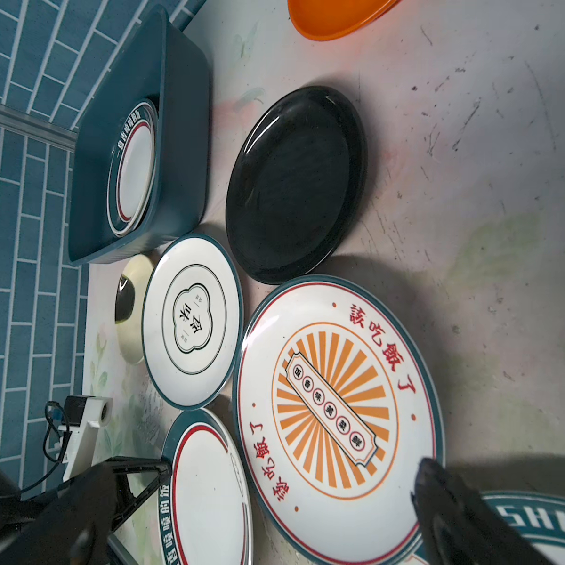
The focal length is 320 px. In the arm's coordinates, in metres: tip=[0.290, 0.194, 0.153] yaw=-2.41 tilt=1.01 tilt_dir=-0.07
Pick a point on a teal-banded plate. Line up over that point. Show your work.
Teal-banded plate: pixel (337, 407)
Going straight down, the gripper lands at: (417, 422)
Gap right in the image ≈ -0.060 m
Gap up in the image ≈ 0.001 m
Image right, in the arm's axes = (cos(yaw), sin(yaw)) = (cos(-2.41), sin(-2.41)) = (-0.744, -0.668)
Image up, in the arm's axes = (-sin(yaw), cos(yaw)) = (0.668, -0.744)
Move = gap right × image right + gap up × image up = -0.060 × (-0.744, -0.668) + 0.001 × (0.668, -0.744) = (0.045, 0.039) m
New position = tip + move = (0.290, 0.194) + (0.045, 0.039) = (0.335, 0.233) m
Length of the move = √(0.045² + 0.039²) = 0.060 m
Lined up before moving (within 0.02 m)? 0.060 ≥ 0.02, so no
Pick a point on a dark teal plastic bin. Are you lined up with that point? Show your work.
Dark teal plastic bin: pixel (167, 69)
Going straight down, the gripper lands at: (417, 422)
Gap right in the image ≈ -0.196 m
Gap up in the image ≈ 0.310 m
Image right, in the arm's axes = (cos(yaw), sin(yaw)) = (cos(-2.41), sin(-2.41)) = (-0.744, -0.668)
Image up, in the arm's axes = (-sin(yaw), cos(yaw)) = (0.668, -0.744)
Move = gap right × image right + gap up × image up = -0.196 × (-0.744, -0.668) + 0.310 × (0.668, -0.744) = (0.353, -0.100) m
New position = tip + move = (0.290, 0.194) + (0.353, -0.100) = (0.643, 0.094) m
Length of the move = √(0.353² + (-0.100)²) = 0.367 m
Lined up (within 0.02 m)? 0.367 ≥ 0.02, so no
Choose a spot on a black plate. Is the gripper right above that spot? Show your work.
Black plate: pixel (296, 183)
Going straight down, the gripper lands at: (417, 422)
Gap right in the image ≈ -0.086 m
Gap up in the image ≈ 0.170 m
Image right, in the arm's axes = (cos(yaw), sin(yaw)) = (cos(-2.41), sin(-2.41)) = (-0.744, -0.668)
Image up, in the arm's axes = (-sin(yaw), cos(yaw)) = (0.668, -0.744)
Move = gap right × image right + gap up × image up = -0.086 × (-0.744, -0.668) + 0.170 × (0.668, -0.744) = (0.178, -0.069) m
New position = tip + move = (0.290, 0.194) + (0.178, -0.069) = (0.468, 0.125) m
Length of the move = √(0.178² + (-0.069)²) = 0.191 m
Lined up (within 0.02 m)? 0.191 ≥ 0.02, so no
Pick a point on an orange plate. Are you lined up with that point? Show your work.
Orange plate: pixel (324, 20)
Going straight down, the gripper lands at: (417, 422)
Gap right in the image ≈ -0.045 m
Gap up in the image ≈ 0.284 m
Image right, in the arm's axes = (cos(yaw), sin(yaw)) = (cos(-2.41), sin(-2.41)) = (-0.744, -0.668)
Image up, in the arm's axes = (-sin(yaw), cos(yaw)) = (0.668, -0.744)
Move = gap right × image right + gap up × image up = -0.045 × (-0.744, -0.668) + 0.284 × (0.668, -0.744) = (0.223, -0.181) m
New position = tip + move = (0.290, 0.194) + (0.223, -0.181) = (0.513, 0.013) m
Length of the move = √(0.223² + (-0.181)²) = 0.287 m
Lined up (within 0.02 m)? 0.287 ≥ 0.02, so no
